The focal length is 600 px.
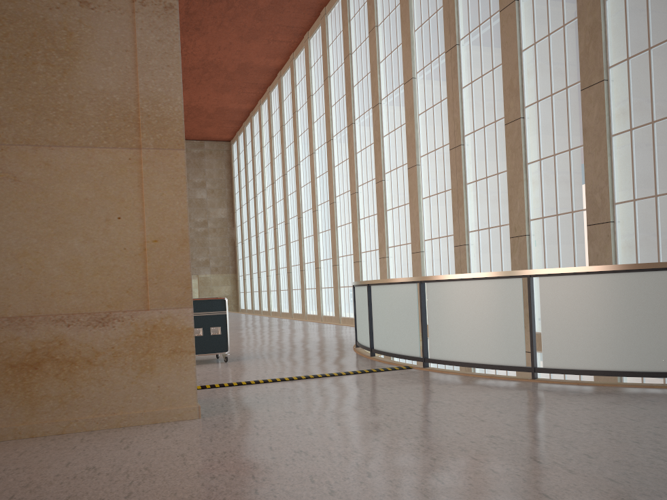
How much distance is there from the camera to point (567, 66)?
16585mm

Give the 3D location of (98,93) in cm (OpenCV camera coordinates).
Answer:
(-294, -196, 770)

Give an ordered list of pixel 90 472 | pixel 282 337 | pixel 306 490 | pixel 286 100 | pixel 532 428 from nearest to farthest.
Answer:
1. pixel 306 490
2. pixel 90 472
3. pixel 532 428
4. pixel 282 337
5. pixel 286 100

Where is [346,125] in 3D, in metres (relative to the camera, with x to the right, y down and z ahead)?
(0.68, -6.52, 32.15)

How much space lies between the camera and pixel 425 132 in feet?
79.1

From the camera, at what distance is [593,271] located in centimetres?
893

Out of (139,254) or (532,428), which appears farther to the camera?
(139,254)

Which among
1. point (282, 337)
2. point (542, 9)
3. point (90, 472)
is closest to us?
point (90, 472)

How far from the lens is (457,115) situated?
21567 mm

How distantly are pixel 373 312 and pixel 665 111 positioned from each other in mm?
7897

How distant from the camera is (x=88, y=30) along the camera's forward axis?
7722 millimetres

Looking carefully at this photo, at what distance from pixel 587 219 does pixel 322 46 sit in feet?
76.2

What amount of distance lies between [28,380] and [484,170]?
1631cm

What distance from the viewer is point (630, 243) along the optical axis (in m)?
14.5

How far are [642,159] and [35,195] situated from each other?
12.9m

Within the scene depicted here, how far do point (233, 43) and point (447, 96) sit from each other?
68.8ft

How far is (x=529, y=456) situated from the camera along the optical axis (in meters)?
5.38

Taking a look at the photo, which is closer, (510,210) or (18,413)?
(18,413)

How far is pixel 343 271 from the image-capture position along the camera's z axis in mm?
32974

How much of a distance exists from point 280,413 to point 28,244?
3755 mm

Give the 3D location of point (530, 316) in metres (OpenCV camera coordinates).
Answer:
(3.13, 1.07, 9.52)

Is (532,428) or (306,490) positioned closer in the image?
(306,490)

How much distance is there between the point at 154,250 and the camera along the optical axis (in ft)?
25.4
